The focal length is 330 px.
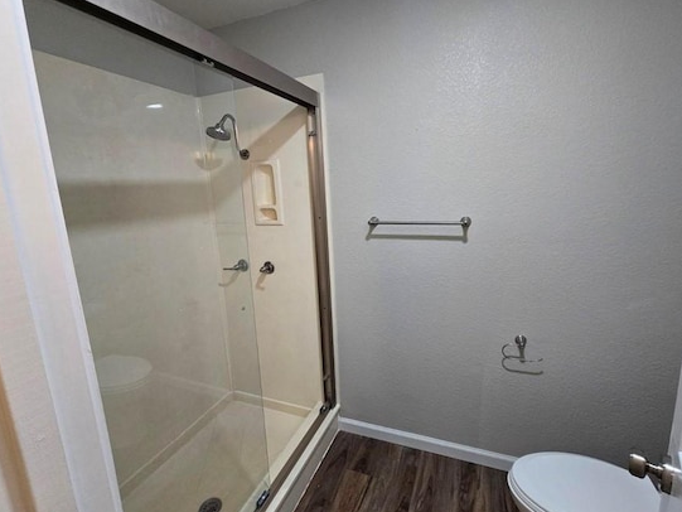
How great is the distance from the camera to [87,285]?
1.29 metres

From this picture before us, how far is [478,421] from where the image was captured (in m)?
1.68

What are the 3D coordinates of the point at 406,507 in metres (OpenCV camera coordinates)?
(0.29, 1.12, 1.49)

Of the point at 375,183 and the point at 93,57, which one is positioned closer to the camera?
the point at 93,57

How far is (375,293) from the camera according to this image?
1.72 meters

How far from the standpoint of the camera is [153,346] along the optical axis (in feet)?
5.33

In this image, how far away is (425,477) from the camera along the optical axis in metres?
1.65

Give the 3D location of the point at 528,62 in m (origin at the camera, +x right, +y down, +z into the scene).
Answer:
(0.74, -0.76, 1.27)

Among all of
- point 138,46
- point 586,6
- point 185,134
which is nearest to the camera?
point 138,46

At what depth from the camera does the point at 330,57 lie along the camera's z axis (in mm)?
1546

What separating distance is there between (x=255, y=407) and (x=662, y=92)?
229cm

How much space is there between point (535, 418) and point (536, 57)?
1.57m

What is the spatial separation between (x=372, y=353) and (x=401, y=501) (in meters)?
0.66

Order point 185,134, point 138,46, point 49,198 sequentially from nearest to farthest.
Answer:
point 49,198 < point 138,46 < point 185,134

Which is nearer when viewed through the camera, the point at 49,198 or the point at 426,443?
the point at 49,198

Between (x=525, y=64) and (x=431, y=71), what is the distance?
0.36 meters

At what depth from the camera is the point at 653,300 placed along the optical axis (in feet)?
4.24

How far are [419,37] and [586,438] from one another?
75.8 inches

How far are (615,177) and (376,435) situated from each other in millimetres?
1703

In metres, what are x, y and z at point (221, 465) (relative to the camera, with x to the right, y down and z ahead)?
(-0.59, 1.03, 1.64)

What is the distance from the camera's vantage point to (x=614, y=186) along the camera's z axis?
4.12ft

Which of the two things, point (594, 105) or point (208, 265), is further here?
point (208, 265)

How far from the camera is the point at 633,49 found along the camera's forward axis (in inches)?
45.3
